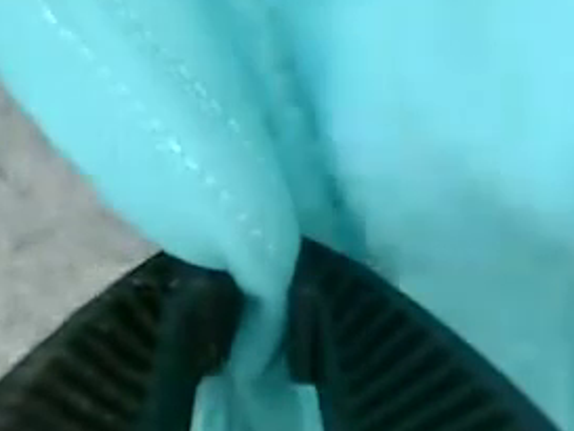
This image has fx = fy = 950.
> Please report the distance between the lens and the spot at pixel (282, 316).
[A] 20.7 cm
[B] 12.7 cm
B
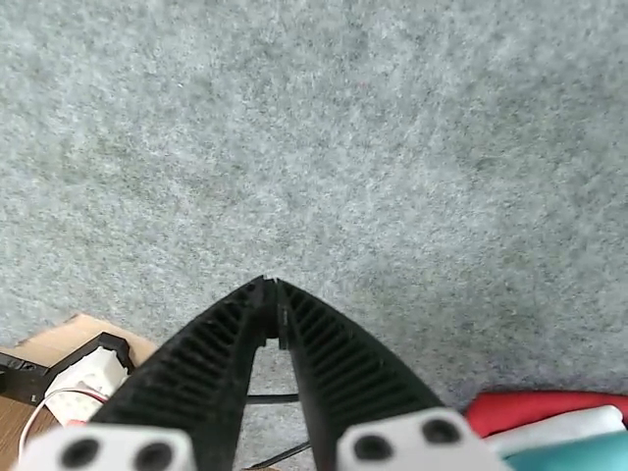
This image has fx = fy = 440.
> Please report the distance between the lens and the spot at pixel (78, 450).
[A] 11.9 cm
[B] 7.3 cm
B
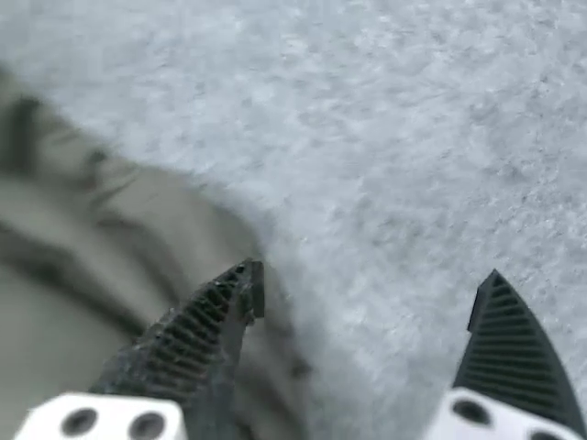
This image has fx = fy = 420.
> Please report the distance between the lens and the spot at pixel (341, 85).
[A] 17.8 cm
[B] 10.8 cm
A
